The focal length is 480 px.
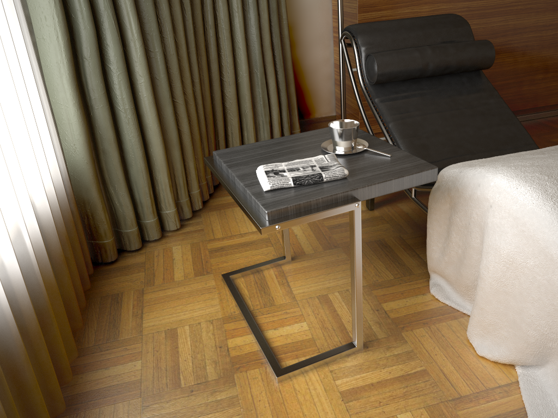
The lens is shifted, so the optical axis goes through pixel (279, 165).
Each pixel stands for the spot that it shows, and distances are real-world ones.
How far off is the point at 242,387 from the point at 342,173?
0.65 m

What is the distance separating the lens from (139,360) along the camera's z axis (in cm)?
146

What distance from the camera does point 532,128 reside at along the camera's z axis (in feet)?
10.0

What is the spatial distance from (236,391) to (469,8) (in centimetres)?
247

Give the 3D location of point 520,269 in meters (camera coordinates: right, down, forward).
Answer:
(0.61, 0.26, 1.22)

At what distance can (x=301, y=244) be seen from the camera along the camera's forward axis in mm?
1991

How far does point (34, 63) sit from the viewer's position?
1535mm

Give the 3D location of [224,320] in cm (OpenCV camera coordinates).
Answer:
(-18, 51, 159)

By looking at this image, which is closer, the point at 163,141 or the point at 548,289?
the point at 548,289

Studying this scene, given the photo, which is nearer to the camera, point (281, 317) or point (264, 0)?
point (281, 317)

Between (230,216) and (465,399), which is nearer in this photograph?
(465,399)

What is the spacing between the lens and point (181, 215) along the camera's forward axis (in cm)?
223

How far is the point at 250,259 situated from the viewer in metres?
1.92

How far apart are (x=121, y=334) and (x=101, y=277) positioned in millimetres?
382

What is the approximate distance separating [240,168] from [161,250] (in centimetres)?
79

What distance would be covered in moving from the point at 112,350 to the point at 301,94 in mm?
2117

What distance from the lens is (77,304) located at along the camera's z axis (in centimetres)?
153

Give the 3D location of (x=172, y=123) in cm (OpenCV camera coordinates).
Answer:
(-46, -18, 208)

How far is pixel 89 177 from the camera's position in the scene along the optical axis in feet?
5.94

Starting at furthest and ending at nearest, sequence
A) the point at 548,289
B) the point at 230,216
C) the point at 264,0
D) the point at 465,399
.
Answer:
the point at 264,0, the point at 230,216, the point at 465,399, the point at 548,289

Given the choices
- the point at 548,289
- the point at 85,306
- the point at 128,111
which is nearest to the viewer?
the point at 548,289

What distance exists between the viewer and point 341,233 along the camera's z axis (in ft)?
6.71

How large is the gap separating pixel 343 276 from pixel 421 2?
1.74 metres
